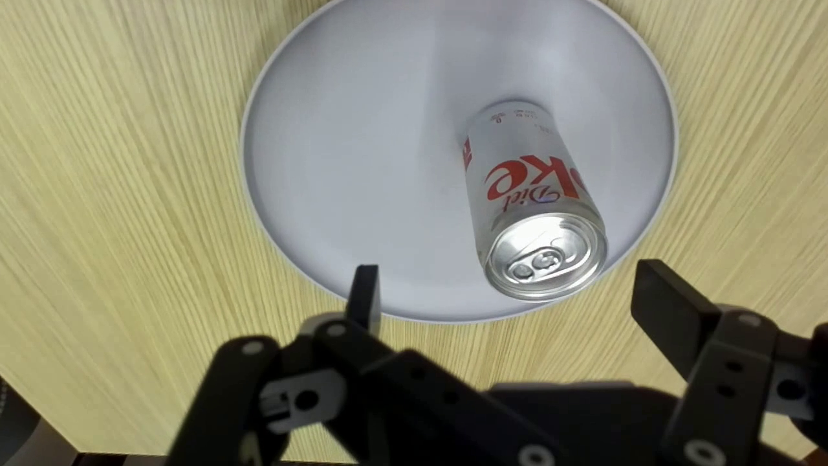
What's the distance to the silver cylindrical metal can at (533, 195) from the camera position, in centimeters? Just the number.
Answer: 19.8
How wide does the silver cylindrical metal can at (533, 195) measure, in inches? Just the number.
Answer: 2.1
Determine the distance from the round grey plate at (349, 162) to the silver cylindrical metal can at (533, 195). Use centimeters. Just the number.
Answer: 14.1
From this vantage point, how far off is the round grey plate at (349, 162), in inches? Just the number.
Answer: 11.9
